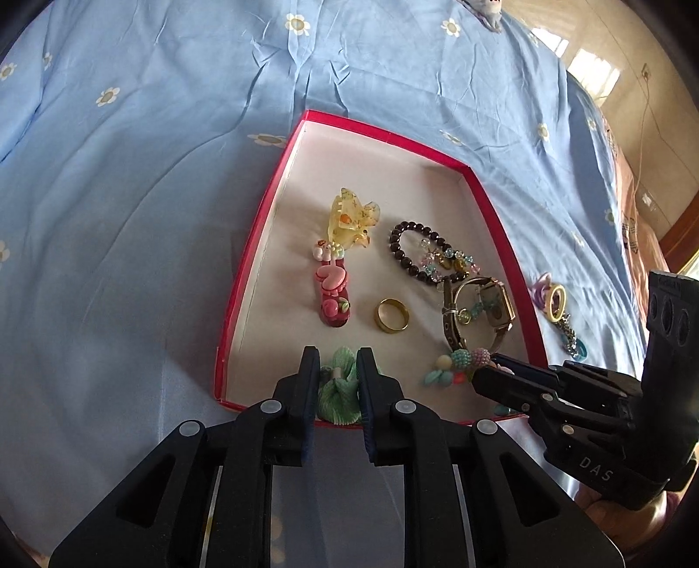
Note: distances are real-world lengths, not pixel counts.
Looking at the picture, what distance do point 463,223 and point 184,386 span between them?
0.905 feet

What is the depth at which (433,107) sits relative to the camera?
390 mm

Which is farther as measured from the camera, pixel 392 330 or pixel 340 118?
pixel 340 118

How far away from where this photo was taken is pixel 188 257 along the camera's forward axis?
0.462 ft

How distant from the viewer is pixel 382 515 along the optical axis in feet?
0.33

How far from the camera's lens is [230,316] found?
111 mm

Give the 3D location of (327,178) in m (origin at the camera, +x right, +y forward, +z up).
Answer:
(-0.009, 0.227, 0.097)

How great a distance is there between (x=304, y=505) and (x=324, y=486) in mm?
15

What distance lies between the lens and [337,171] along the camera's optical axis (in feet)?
0.78

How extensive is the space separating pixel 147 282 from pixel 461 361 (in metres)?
0.19

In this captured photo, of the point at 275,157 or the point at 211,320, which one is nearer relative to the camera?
the point at 211,320

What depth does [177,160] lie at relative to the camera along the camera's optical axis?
0.595ft

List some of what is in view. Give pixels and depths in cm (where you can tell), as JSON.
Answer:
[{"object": "green hair tie", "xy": [339, 393]}, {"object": "pink hair clip", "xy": [332, 292], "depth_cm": 15.3}, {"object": "purple hair tie", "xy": [540, 290]}, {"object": "watch", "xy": [481, 305], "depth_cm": 18.9}, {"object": "dark bead bracelet", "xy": [406, 248]}, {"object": "colourful bead bracelet", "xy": [455, 367]}]

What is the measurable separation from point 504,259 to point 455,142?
0.27 m

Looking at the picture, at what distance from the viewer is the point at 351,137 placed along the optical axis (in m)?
0.27

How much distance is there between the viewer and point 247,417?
0.07 m

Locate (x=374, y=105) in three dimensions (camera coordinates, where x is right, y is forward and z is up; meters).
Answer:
(0.059, 0.353, 0.288)

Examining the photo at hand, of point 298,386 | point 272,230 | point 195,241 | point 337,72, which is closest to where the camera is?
point 298,386
